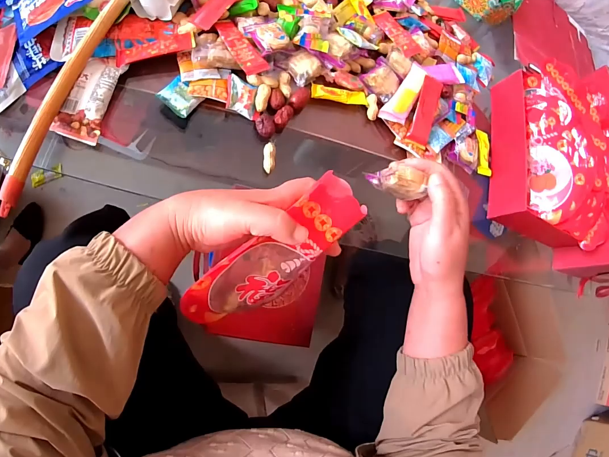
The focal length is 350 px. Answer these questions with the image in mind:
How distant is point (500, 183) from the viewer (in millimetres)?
492

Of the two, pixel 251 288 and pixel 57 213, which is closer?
pixel 251 288

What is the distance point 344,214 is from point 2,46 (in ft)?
1.674

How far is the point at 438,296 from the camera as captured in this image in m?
0.327

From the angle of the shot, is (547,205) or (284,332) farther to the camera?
(284,332)

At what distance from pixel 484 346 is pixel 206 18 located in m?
0.992

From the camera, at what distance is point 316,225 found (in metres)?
0.293

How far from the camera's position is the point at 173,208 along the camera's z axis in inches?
10.87

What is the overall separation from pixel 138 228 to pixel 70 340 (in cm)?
11.2

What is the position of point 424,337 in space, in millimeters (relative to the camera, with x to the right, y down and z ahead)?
(127, 117, 344)

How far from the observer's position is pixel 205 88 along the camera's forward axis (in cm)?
39.3

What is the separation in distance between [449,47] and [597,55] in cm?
82.1

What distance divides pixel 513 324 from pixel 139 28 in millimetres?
1089

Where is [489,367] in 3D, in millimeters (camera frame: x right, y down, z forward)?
(543, 414, 871)

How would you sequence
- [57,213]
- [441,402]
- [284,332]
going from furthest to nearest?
[57,213] → [284,332] → [441,402]

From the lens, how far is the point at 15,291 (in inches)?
10.85

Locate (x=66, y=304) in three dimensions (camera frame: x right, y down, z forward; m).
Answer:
(-0.184, 0.062, 0.222)

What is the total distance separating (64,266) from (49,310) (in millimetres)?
39

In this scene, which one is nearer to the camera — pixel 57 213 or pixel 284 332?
pixel 284 332

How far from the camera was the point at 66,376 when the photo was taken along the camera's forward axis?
0.205 metres

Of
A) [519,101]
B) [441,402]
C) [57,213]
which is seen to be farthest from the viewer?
[57,213]

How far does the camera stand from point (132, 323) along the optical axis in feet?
0.832

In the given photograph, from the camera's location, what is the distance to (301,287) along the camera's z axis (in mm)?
628
